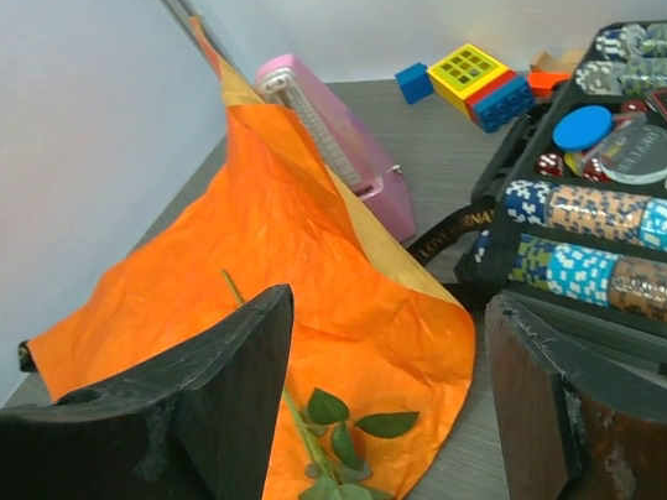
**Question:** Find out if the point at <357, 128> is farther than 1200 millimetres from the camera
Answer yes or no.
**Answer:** No.

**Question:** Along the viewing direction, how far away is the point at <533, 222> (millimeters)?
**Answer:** 402 millimetres.

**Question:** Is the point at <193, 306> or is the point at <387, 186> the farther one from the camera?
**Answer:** The point at <193, 306>.

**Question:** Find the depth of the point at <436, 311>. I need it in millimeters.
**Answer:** 399 millimetres.

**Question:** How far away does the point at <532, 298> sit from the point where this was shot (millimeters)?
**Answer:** 370 millimetres.

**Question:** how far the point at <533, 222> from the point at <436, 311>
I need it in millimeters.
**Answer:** 104 millimetres.

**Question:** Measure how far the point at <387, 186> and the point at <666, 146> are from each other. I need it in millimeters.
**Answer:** 245 millimetres.

